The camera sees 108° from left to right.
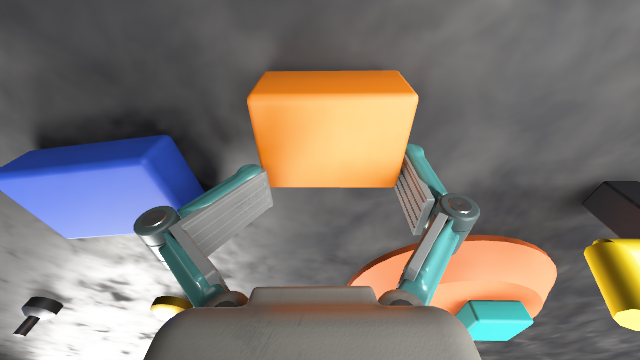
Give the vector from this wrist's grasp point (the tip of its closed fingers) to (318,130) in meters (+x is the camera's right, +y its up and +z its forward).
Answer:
(0.001, 0.013, -0.034)

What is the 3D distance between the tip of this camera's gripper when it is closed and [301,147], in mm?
30

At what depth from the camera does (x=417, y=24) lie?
4.21 inches

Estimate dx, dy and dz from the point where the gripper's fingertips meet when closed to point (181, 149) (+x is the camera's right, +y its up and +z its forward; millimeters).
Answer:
(-88, 12, 16)

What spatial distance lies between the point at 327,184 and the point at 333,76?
5.2cm

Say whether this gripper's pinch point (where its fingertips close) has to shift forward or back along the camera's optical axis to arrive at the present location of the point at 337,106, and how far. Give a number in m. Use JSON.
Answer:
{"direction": "back", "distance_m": 0.041}

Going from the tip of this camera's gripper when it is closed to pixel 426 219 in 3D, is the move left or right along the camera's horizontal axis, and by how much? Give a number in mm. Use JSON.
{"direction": "right", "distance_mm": 49}

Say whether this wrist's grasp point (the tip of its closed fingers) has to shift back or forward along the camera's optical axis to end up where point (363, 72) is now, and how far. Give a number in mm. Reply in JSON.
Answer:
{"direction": "back", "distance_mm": 21}

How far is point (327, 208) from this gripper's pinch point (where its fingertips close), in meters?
0.059

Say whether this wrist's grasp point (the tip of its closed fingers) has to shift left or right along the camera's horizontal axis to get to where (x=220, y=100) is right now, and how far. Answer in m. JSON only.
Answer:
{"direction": "left", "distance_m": 0.054}

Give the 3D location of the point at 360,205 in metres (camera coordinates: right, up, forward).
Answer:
(0.031, -0.020, 0.183)

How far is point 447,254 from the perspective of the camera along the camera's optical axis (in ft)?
0.280

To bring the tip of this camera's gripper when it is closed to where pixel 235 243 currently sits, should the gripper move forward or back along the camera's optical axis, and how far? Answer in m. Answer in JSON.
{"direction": "forward", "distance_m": 0.082}

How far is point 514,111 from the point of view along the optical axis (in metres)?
0.132

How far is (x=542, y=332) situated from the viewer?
0.349 m

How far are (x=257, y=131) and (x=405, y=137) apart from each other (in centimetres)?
6.5

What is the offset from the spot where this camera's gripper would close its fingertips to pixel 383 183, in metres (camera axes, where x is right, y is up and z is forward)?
(0.034, -0.010, -0.015)

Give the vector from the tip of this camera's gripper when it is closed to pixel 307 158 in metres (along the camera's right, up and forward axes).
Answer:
(-0.004, 0.002, -0.025)

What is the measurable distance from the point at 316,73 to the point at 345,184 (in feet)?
0.186

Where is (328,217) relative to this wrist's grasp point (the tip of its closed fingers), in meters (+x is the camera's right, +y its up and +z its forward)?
(0.008, -0.039, 0.057)
